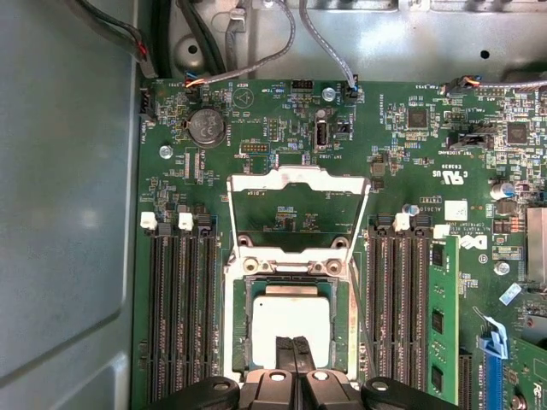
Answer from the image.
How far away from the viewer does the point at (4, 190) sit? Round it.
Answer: approximately 4 inches
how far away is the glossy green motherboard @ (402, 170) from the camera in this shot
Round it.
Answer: approximately 8 inches
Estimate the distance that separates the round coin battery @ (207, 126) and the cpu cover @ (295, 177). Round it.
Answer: approximately 3 inches
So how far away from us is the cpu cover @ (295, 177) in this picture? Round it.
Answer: approximately 6 inches
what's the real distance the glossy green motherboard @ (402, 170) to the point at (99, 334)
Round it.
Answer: approximately 7 inches
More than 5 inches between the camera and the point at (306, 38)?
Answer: yes
